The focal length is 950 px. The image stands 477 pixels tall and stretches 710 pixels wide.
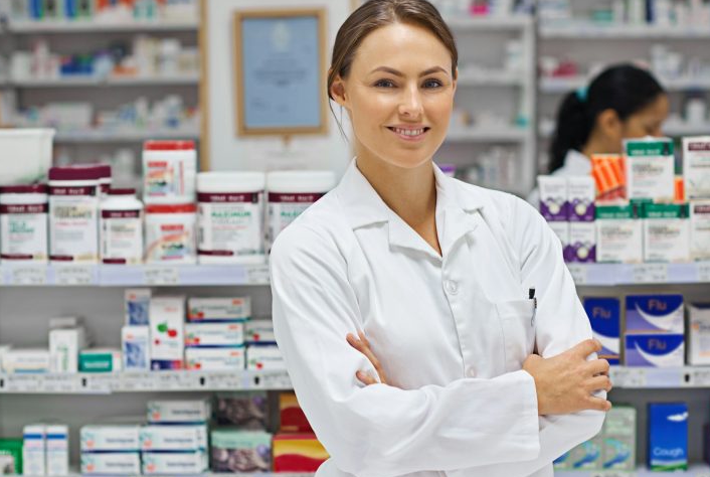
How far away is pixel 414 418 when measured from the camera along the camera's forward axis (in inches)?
63.0

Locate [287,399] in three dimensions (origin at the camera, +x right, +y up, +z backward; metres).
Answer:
(-0.20, -0.47, -2.80)

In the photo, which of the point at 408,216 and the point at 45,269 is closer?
the point at 408,216

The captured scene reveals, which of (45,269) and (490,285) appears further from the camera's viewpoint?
(45,269)

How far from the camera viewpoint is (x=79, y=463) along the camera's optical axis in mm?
2870

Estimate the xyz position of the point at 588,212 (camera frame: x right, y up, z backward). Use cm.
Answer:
(65, 7, -266)

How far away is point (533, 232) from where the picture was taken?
1.92 m

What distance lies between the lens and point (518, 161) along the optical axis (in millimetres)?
6995

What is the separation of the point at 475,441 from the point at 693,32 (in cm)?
573

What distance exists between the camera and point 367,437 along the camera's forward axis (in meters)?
1.61

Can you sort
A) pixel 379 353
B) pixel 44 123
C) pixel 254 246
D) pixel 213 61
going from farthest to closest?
1. pixel 44 123
2. pixel 213 61
3. pixel 254 246
4. pixel 379 353

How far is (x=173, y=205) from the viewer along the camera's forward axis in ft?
8.76

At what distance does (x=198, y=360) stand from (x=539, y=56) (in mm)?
4946

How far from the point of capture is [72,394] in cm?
290

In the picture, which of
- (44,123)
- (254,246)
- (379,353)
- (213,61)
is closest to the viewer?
(379,353)

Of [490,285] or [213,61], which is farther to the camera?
[213,61]

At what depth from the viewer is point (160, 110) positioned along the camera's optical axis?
6.88 m

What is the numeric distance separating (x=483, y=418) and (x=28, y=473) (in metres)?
1.66

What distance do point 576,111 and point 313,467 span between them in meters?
2.20

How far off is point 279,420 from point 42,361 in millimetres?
704

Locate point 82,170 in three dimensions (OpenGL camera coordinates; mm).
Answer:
(-764, 191, -2665)

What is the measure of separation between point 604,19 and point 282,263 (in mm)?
5630

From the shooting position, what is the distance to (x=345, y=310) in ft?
5.60
